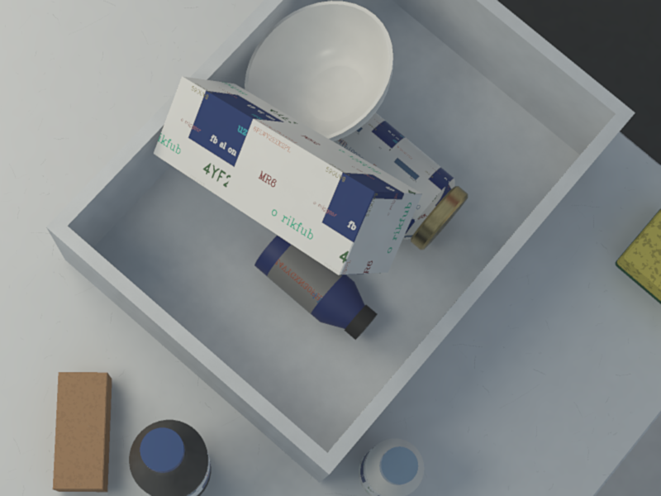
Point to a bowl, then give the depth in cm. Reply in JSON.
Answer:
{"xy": [324, 67], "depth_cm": 114.4}

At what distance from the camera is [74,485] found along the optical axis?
107.1 cm

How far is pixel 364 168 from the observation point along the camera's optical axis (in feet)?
3.301

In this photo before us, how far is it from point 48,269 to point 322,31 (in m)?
0.322

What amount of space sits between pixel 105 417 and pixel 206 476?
0.108m

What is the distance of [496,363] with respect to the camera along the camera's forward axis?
1.165m

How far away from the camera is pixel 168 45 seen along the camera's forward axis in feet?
3.975

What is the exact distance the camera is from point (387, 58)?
3.594 ft

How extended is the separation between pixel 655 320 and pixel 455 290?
7.32 inches

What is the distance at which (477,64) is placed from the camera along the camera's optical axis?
47.79 inches

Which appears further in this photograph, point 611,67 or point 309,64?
point 611,67

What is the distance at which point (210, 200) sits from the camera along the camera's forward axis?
1177mm

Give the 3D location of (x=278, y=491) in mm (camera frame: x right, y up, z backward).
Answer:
(-45, -211, -1125)

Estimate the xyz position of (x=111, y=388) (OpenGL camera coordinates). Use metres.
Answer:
(-0.191, -0.123, -1.129)

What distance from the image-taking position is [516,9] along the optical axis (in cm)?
175.3

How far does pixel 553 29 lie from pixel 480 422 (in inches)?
29.32

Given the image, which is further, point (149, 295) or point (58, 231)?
point (149, 295)

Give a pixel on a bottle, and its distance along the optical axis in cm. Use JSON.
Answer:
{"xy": [170, 460], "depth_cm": 89.7}

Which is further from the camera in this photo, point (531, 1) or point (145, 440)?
point (531, 1)
